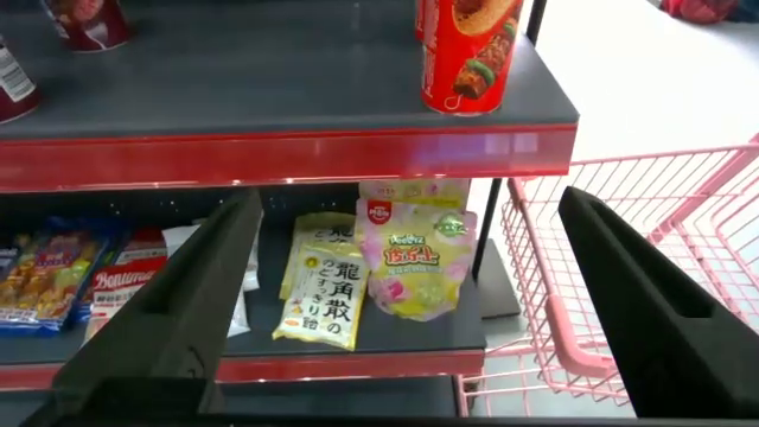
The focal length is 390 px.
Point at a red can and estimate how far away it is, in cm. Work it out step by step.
Position in the image: (467, 53)
Opposite edges: (423, 57), (511, 57)
Apparent size = 511 - 423 = 88 px
Physical size ≈ 6.1 cm
Depth = focal length * physical size / apparent size = 390 * 6.1 / 88 = 27.0 cm
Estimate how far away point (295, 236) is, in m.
0.739
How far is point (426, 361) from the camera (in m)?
0.612
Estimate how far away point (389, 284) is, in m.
0.597
